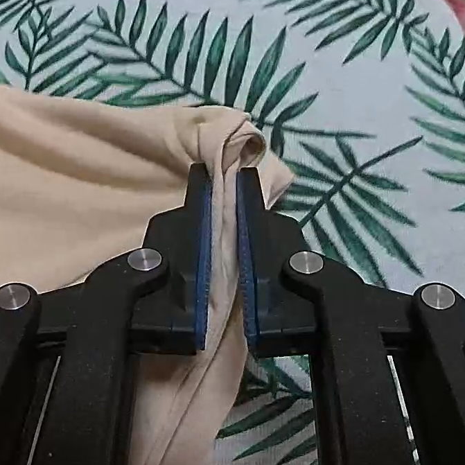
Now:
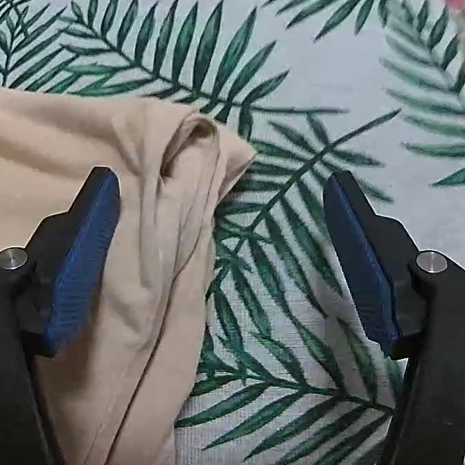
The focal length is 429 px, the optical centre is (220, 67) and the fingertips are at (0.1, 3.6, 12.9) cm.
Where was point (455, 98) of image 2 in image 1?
out of view
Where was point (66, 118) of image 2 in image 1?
[102, 126]
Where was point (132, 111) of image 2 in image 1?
[179, 122]
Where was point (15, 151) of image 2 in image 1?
[46, 157]
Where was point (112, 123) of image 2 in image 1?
[161, 133]
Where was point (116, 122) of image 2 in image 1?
[166, 132]
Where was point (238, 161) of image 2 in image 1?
[282, 180]
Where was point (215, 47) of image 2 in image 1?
[247, 64]
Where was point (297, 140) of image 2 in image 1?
[327, 162]
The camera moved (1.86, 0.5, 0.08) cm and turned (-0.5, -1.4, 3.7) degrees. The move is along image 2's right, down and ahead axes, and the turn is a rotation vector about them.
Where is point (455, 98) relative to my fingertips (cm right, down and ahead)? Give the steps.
In image 1: out of view, so can't triangulate
Depth ≈ 16.6 cm
Right of the camera ≈ 10.2 cm
Down from the camera ≈ 1.3 cm
From the fingertips = (right, down, depth) - fingertips = (10.2, 1.3, 16.6) - (0.1, 3.6, 12.9) = (10.1, -2.3, 3.7) cm
Between the fingers? no
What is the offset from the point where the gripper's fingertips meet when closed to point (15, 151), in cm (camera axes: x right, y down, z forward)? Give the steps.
In image 1: (46, 157)
Lens distortion: too large to triangulate
Depth ≈ 13.9 cm
Right of the camera ≈ -7.3 cm
Down from the camera ≈ 3.0 cm
From the fingertips = (right, down, depth) - fingertips = (-7.3, 3.0, 13.9) - (0.1, 3.6, 12.9) = (-7.4, -0.6, 1.0) cm
Between the fingers? no
